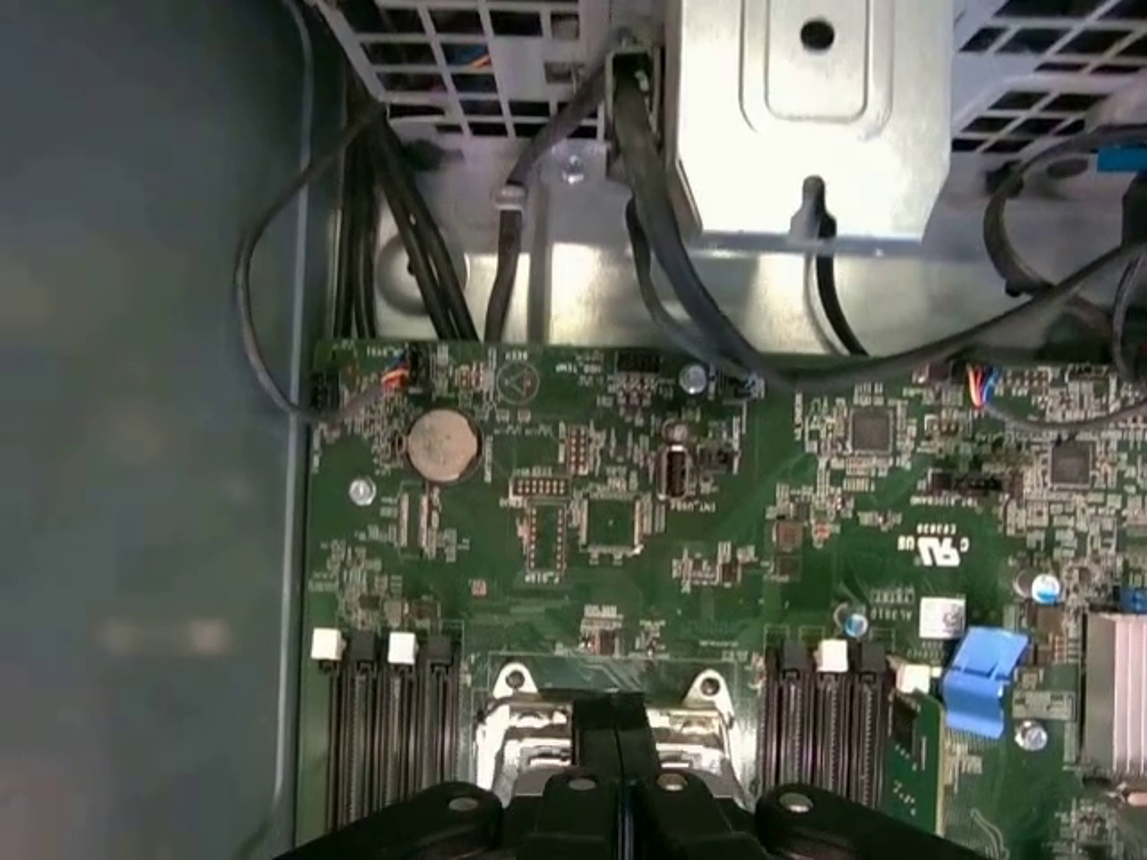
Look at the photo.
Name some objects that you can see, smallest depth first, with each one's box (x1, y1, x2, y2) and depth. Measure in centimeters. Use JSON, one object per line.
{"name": "silver metal heatsink", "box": [665, 0, 953, 245], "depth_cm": 12.4}
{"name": "black cable", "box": [613, 77, 1147, 392], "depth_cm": 13.7}
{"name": "black cable", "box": [625, 199, 751, 380], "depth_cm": 15.3}
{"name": "black cable", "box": [484, 66, 606, 342], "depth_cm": 17.8}
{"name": "silver metal heatsink", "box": [1082, 615, 1147, 778], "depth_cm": 19.0}
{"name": "black cable", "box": [984, 125, 1147, 294], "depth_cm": 19.1}
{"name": "black memory slot", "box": [812, 674, 849, 794], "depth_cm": 19.7}
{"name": "blue plastic tab", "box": [941, 627, 1029, 738], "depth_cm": 19.9}
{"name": "black memory slot", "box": [846, 645, 891, 806], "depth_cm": 19.9}
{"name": "blue plastic tab", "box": [1120, 586, 1147, 615], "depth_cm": 20.0}
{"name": "black memory slot", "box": [778, 643, 814, 783], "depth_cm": 20.0}
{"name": "black memory slot", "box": [758, 652, 781, 794], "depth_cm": 20.1}
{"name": "black cable", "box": [984, 398, 1147, 434], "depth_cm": 20.1}
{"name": "black memory slot", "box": [326, 670, 342, 831], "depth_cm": 20.2}
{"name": "green circuit board", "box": [298, 342, 1147, 860], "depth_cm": 20.5}
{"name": "black cable", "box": [810, 211, 869, 357], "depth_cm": 20.9}
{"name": "black cable", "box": [378, 124, 477, 340], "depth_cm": 21.3}

